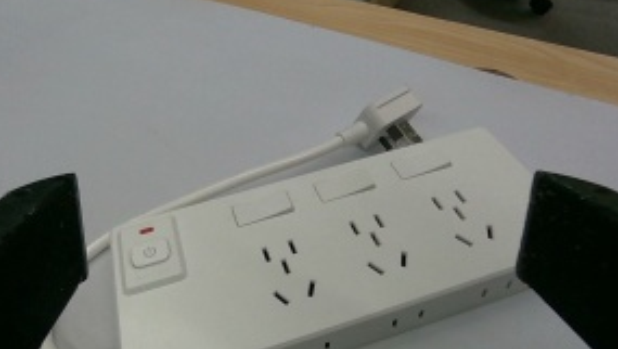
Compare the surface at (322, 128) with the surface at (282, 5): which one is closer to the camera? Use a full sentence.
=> Of the surface at (322, 128) and the surface at (282, 5), nearest the camera position is the surface at (322, 128).
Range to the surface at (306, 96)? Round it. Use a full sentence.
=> In this image, the depth of the surface at (306, 96) is roughly 34cm.
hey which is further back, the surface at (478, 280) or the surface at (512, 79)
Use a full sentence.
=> Seen from the camera, of the surface at (478, 280) and the surface at (512, 79) the further one is the surface at (512, 79).
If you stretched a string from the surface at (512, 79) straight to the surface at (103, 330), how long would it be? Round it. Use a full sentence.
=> The actual distance between the surface at (512, 79) and the surface at (103, 330) is close to 31cm.
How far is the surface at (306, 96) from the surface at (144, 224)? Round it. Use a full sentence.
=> From the surface at (306, 96) to the surface at (144, 224) it is 16cm.
